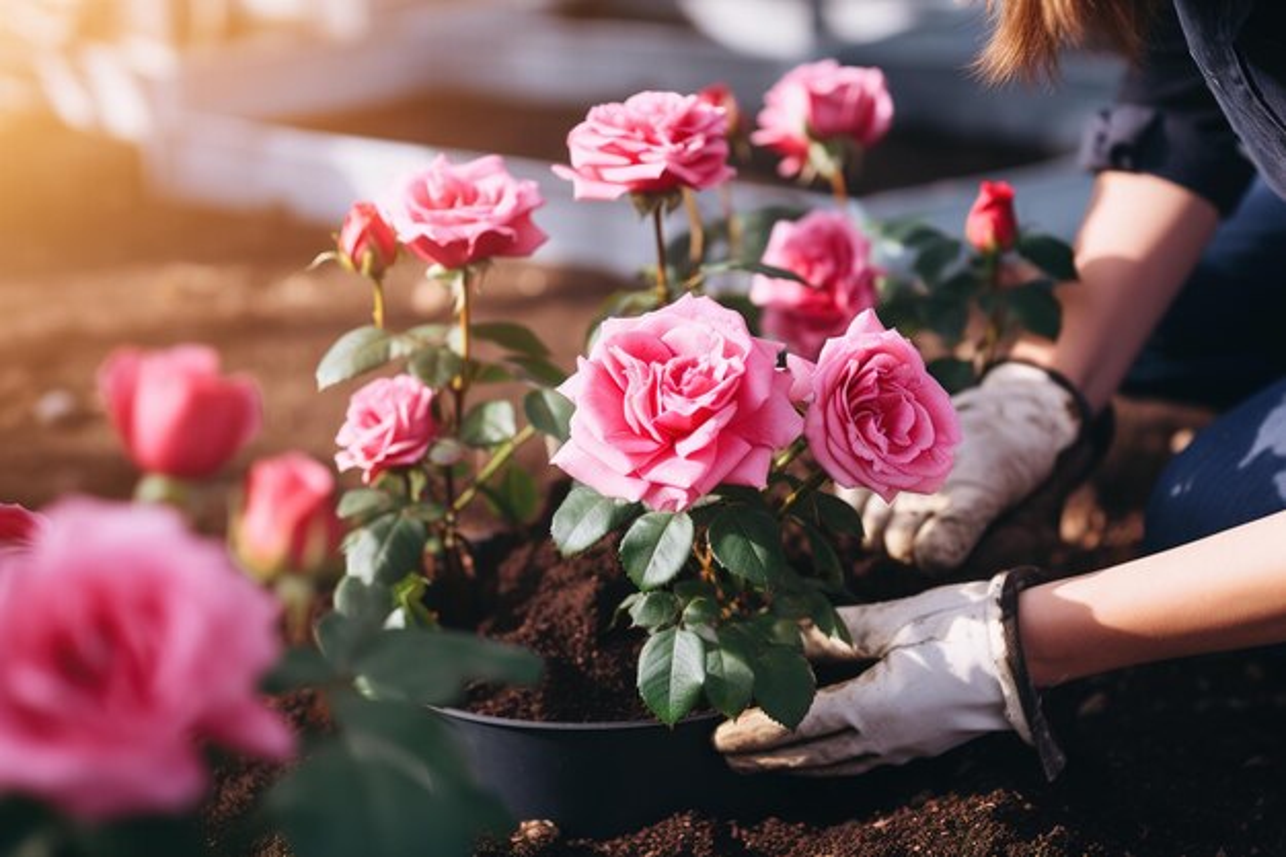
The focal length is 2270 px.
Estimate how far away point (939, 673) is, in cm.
109.5
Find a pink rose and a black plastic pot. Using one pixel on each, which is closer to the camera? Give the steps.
Pink rose: at (676, 405), depth ≈ 96.0 cm
Black plastic pot: at (607, 771), depth ≈ 111.1 cm
Depths: 96.0 < 111.1
Closer: pink rose
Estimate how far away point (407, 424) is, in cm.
111.8
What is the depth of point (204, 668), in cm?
73.1
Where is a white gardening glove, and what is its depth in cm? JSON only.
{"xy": [900, 689], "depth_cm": 109.6}
